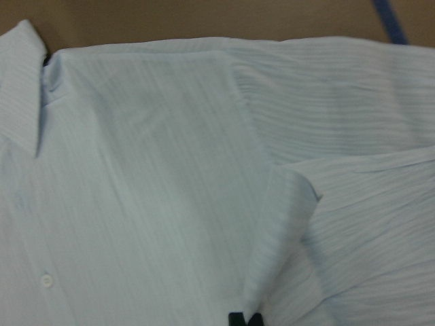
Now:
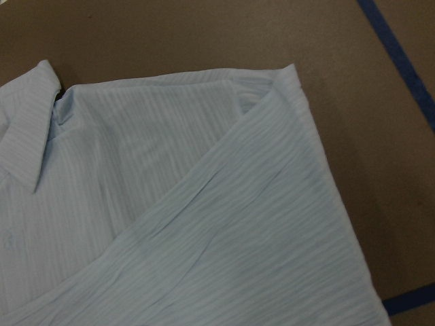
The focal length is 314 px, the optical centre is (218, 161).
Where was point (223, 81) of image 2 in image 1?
[215, 50]
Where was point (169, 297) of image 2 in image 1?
[172, 252]
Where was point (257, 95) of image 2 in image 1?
[250, 67]
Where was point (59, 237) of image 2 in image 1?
[67, 200]
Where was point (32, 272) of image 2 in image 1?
[46, 230]
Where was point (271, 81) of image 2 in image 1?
[265, 53]
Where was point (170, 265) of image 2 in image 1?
[171, 225]
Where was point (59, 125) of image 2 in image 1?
[50, 92]
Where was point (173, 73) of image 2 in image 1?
[164, 38]
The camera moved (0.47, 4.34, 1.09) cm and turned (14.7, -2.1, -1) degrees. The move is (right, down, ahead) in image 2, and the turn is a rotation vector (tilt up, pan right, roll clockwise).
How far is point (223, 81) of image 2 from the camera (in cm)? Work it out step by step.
Match in image 1: (215, 50)
Lens distortion: small
Without the rotation = (215, 50) rotated by (-14.7, 2.1, 1) degrees = (228, 135)
Parallax in y = 135 - 81 = 54 px
Pixels from centre = 135 - 161 = -26 px
Depth = (focal length * move down - pixels from centre * move ahead) / parallax = (314 * 4.34 - (-26) * 1.09) / 54 = (1362.76 - (-28.34)) / 54 = 1391.1 / 54 = 25.8 cm
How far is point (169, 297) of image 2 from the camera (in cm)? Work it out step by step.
Match in image 1: (172, 252)
Lens distortion: small
Without the rotation = (172, 252) rotated by (-14.7, 2.1, 1) degrees = (177, 347)
Parallax in y = 347 - 297 = 50 px
Pixels from centre = 347 - 161 = 186 px
Depth = (focal length * move down - pixels from centre * move ahead) / parallax = (314 * 4.34 - 186 * 1.09) / 50 = (1362.76 - 202.74) / 50 = 1160.02 / 50 = 23.2 cm
